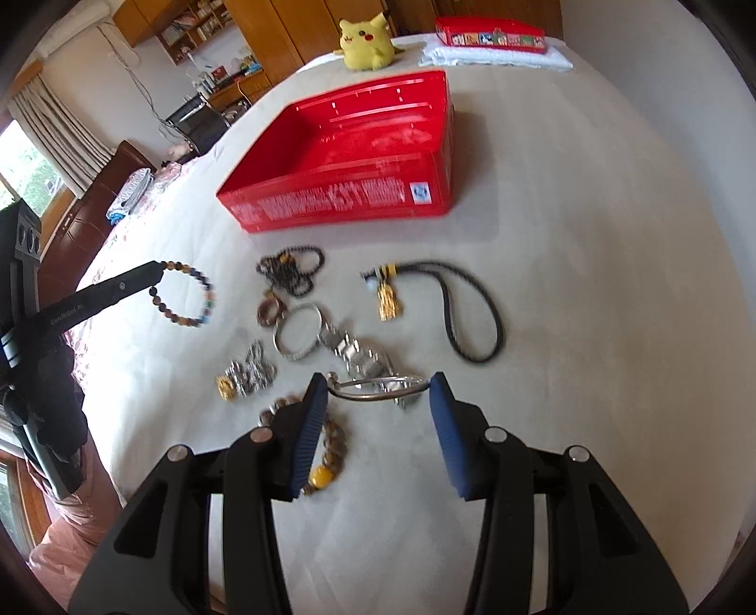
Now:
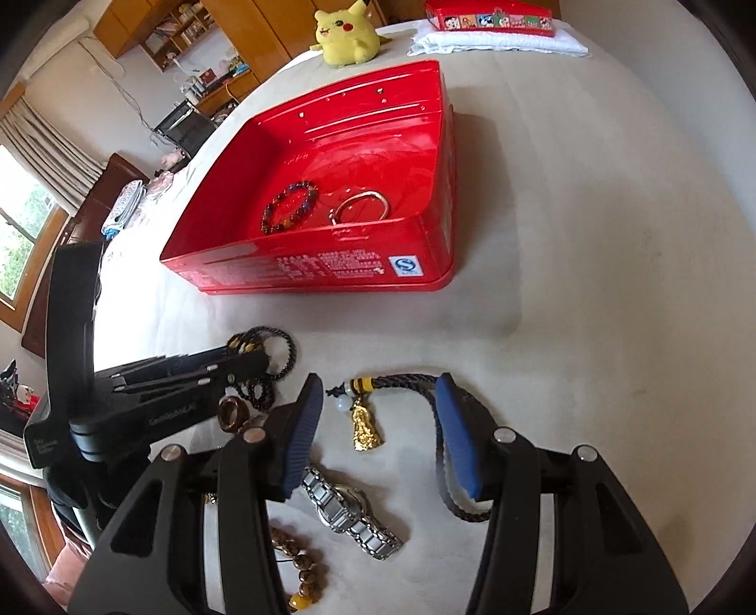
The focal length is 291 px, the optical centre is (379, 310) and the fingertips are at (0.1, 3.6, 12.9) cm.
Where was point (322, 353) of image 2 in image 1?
[354, 257]
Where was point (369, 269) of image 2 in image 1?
[395, 196]
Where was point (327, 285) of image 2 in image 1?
[359, 212]
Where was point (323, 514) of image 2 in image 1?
[353, 367]
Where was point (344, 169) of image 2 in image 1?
[368, 147]
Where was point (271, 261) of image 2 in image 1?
[322, 189]
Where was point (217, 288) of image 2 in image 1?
[261, 224]
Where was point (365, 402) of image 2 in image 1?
[389, 283]
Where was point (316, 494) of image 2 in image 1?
[347, 353]
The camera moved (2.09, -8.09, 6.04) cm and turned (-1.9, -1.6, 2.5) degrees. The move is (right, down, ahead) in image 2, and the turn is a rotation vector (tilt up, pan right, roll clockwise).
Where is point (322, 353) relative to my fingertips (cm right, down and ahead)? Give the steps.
In image 1: (354, 257)
Lens distortion: small
Corrected for the turn = (354, 257) rotated by (1.9, 1.6, -2.5) degrees = (360, 248)
Parallax in y = 248 - 353 = -105 px
Pixels from centre = 248 - 310 = -62 px
Depth = (focal length * move down - pixels from centre * move ahead) / parallax = (291 * (-8.09) - (-62) * 6.04) / (-105) = (-2354.19 - (-374.48)) / (-105) = -1979.71 / (-105) = 18.9 cm
Right of the camera = (x - centre x) * depth / focal length = (322 - 379) * 18.9 / 291 = -3.7 cm
Down from the camera = (y - centre y) * depth / focal length = (353 - 310) * 18.9 / 291 = 2.8 cm
From the fingertips = (right, down, depth) - fingertips = (-3.7, 2.8, 18.9) - (0.1, 3.6, 12.9) = (-3.8, -0.8, 6.0) cm
Between the fingers? no
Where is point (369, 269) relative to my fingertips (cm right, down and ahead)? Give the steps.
In image 1: (395, 196)
Lens distortion: too large to triangulate
Estimated depth ≈ 16.6 cm
Right of the camera = (x - centre x) * depth / focal length = (369 - 379) * 16.6 / 291 = -0.6 cm
Down from the camera = (y - centre y) * depth / focal length = (269 - 310) * 16.6 / 291 = -2.3 cm
From the fingertips = (right, down, depth) - fingertips = (-0.6, -2.3, 16.6) - (0.1, 3.6, 12.9) = (-0.7, -5.9, 3.7) cm
Between the fingers? no
